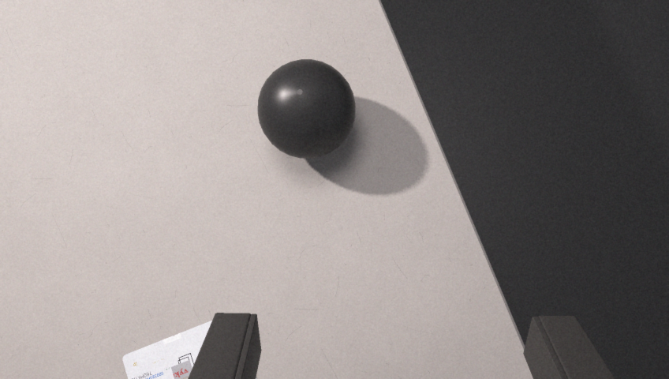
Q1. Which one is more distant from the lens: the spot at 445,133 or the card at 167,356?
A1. the spot at 445,133

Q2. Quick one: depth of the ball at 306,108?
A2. around 11.6 inches

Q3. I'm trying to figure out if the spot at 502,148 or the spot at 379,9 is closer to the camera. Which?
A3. the spot at 379,9

